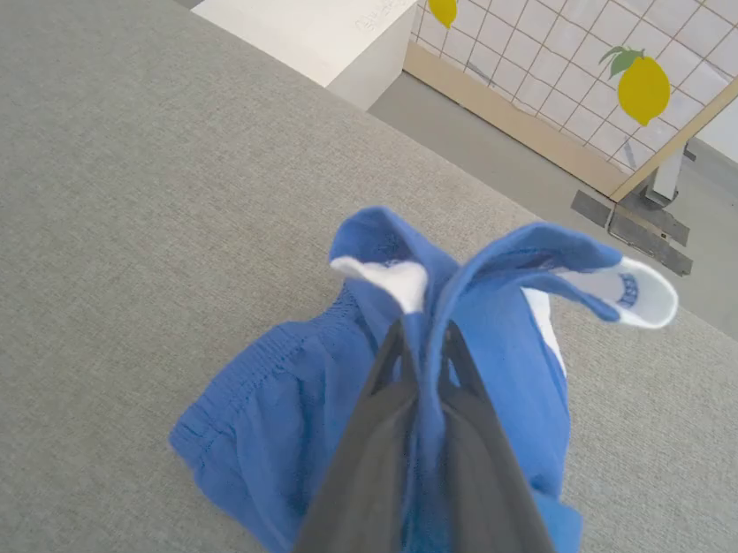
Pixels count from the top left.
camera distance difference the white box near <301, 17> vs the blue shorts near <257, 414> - 485 millimeters
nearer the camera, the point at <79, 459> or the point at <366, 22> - the point at <79, 459>
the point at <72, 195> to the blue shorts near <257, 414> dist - 169 millimeters
